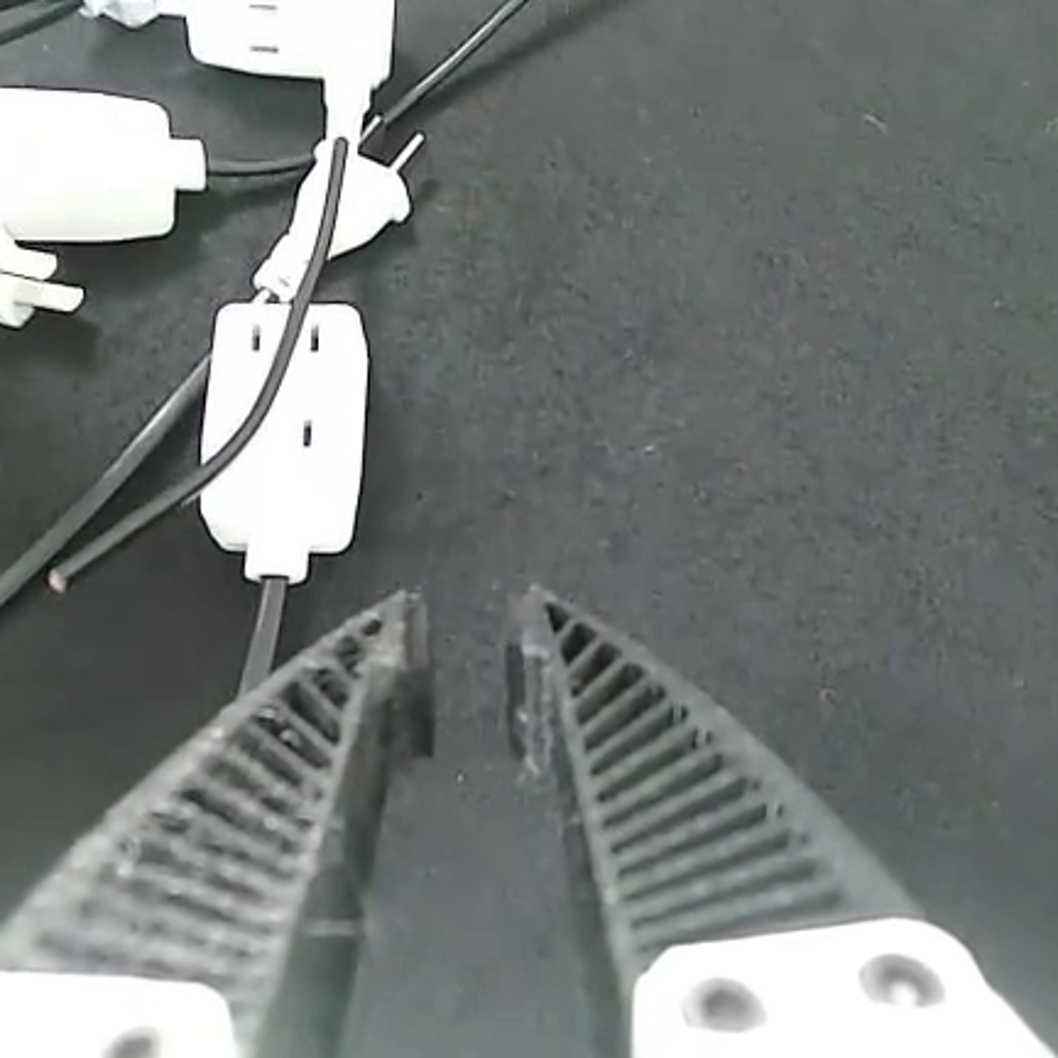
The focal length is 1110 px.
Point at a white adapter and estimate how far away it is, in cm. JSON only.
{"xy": [52, 165], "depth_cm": 23.9}
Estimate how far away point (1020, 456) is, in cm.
24.3
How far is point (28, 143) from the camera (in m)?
0.240
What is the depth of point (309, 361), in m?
0.222
